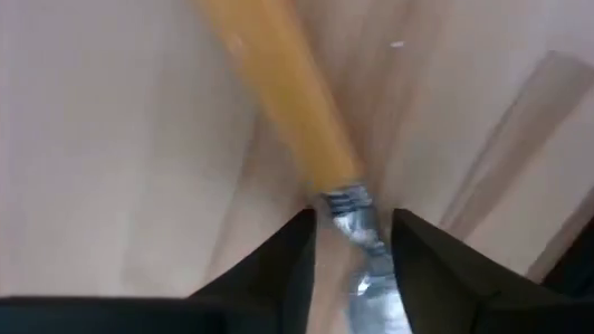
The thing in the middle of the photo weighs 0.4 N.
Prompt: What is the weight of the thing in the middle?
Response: 0.4 N

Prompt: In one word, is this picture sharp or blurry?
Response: Blurry

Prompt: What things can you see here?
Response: A long object with an orange-yellow handle and a shiny silvery end, black gripper fingers, and a pale surface with brownish bands.

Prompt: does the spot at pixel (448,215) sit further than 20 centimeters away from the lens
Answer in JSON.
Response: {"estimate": false}

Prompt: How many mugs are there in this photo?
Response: There are no mugs in view.

